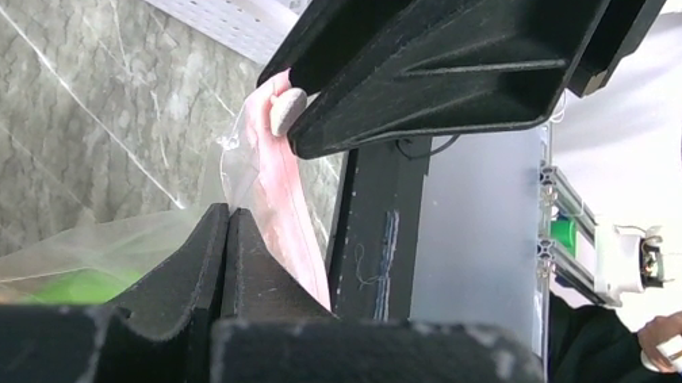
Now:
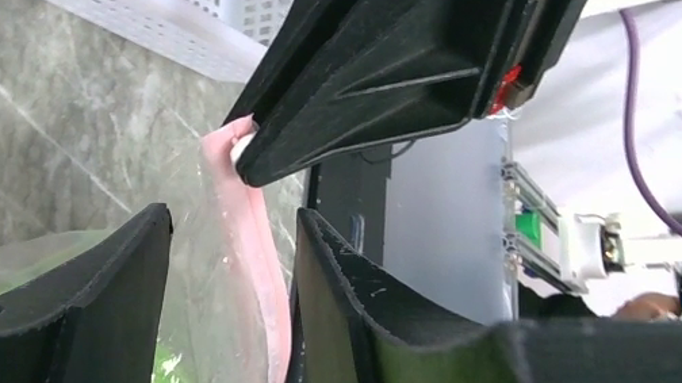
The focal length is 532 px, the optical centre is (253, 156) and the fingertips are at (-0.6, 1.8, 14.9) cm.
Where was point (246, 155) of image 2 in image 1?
[299, 122]
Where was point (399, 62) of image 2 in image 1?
[476, 45]
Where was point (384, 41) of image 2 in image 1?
[465, 15]
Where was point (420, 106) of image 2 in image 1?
[492, 97]
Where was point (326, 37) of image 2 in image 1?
[401, 6]
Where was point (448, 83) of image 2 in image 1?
[528, 73]
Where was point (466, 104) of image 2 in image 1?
[543, 101]
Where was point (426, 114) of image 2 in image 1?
[498, 107]
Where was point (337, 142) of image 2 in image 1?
[397, 124]
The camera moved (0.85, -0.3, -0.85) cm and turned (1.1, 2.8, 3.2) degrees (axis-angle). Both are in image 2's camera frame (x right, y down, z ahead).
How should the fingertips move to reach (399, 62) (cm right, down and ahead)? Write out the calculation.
Same point in image 1: (476, 45)
Lens distortion: small
Without the rotation = (476, 45) rotated by (-1.1, -2.8, -3.2) degrees = (439, 46)
Disparity in x = 439 - 399 = 40 px
Pixels from centre = 439 - 253 = 186 px
Depth = (focal length * move right - pixels from centre * move ahead) / disparity = (532 * 0.85 - 186 * (-0.85)) / 40 = (452.2 - (-158.1)) / 40 = 610.3 / 40 = 15.3 cm
Right of the camera = (x - centre x) * depth / focal length = (399 - 253) * 15.3 / 532 = 4.2 cm
Down from the camera = (y - centre y) * depth / focal length = (62 - 156) * 15.3 / 532 = -2.7 cm
From the fingertips = (right, down, depth) - fingertips = (4.2, -2.7, 15.3) - (-0.6, 1.8, 14.9) = (4.8, -4.5, 0.4) cm
Between the fingers? no
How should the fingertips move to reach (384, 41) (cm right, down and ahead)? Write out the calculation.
Same point in image 1: (465, 15)
Lens distortion: small
Without the rotation = (465, 15) rotated by (-1.1, -2.8, -3.2) degrees = (427, 18)
Disparity in x = 427 - 384 = 43 px
Pixels from centre = 427 - 253 = 174 px
Depth = (focal length * move right - pixels from centre * move ahead) / disparity = (532 * 0.85 - 174 * (-0.85)) / 43 = (452.2 - (-147.9)) / 43 = 600.1 / 43 = 14.0 cm
Right of the camera = (x - centre x) * depth / focal length = (384 - 253) * 14.0 / 532 = 3.4 cm
Down from the camera = (y - centre y) * depth / focal length = (41 - 156) * 14.0 / 532 = -3.0 cm
From the fingertips = (right, down, depth) - fingertips = (3.4, -3.0, 14.0) - (-0.6, 1.8, 14.9) = (4.0, -4.8, -0.9) cm
Between the fingers? no
